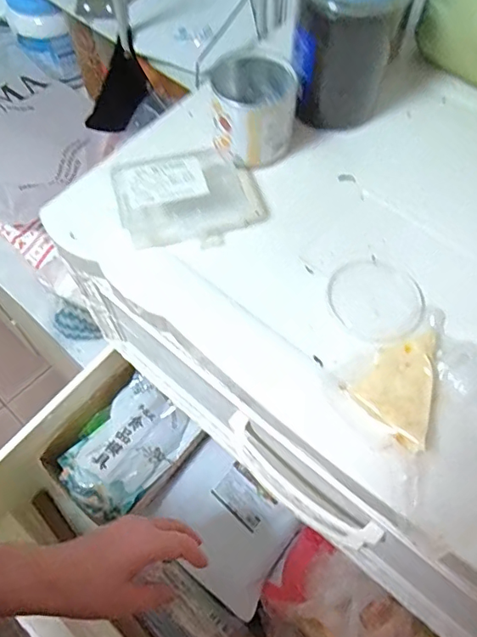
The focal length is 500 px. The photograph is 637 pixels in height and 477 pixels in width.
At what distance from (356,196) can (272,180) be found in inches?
2.83

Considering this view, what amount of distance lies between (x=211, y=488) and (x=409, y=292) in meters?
0.353

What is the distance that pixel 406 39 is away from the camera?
492mm

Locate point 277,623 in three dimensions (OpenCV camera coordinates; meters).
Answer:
(0.043, 0.334, 0.552)

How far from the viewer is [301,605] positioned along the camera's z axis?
51.8cm

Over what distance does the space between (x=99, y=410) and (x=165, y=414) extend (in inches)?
4.03

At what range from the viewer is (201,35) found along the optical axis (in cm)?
62.8

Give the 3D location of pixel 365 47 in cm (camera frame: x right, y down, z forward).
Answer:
(10.1, -21.7, 40.3)

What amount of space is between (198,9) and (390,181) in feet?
1.201

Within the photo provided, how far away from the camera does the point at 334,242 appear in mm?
401

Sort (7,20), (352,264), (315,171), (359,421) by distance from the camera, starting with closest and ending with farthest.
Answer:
(359,421) → (352,264) → (315,171) → (7,20)

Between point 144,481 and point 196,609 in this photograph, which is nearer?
point 144,481

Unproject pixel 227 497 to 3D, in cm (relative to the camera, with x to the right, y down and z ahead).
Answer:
(-1.2, 21.0, 59.3)

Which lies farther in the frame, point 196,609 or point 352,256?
point 196,609

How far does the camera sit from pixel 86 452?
0.591 metres

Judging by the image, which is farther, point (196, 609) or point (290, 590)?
point (196, 609)

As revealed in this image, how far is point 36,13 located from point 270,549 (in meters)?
0.923

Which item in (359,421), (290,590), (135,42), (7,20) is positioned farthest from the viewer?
(7,20)

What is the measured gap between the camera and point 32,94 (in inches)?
31.43

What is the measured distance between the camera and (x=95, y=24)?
2.276ft

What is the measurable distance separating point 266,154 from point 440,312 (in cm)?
19.0

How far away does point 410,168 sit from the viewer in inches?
17.16

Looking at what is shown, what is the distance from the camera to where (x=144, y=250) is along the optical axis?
390 mm
